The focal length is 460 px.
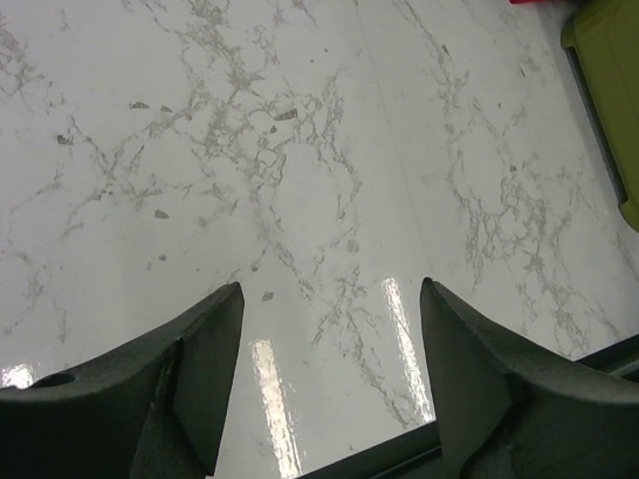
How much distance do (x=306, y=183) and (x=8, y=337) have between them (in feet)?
0.810

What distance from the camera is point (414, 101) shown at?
1.618 feet

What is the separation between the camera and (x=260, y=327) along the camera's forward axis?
364 mm

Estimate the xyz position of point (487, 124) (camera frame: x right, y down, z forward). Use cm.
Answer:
(19.9, -13.6, 53.2)

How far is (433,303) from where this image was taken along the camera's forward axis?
0.129 m

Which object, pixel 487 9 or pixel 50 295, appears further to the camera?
pixel 487 9

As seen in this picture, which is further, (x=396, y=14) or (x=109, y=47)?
(x=396, y=14)

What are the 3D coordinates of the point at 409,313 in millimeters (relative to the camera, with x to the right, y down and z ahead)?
(83, 68, 423)

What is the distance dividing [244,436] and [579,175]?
20.39 inches

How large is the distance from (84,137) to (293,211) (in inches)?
6.71

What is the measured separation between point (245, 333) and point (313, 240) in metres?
0.098

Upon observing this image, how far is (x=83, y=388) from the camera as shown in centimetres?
6.9

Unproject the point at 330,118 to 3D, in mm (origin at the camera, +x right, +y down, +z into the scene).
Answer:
(11, -116, 441)

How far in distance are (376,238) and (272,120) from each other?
144mm

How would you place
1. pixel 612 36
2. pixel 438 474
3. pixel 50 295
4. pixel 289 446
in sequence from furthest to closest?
pixel 612 36
pixel 438 474
pixel 289 446
pixel 50 295

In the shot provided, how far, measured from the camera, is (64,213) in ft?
1.071

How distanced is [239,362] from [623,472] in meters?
0.322

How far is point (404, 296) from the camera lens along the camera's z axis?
42.6 cm

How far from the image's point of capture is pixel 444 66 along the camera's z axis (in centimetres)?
52.6

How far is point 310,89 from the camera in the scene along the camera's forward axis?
0.440 metres

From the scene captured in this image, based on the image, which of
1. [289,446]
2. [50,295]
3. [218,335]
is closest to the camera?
[218,335]

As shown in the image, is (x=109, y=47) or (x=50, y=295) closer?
(x=50, y=295)

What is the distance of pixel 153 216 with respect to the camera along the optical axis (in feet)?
1.152
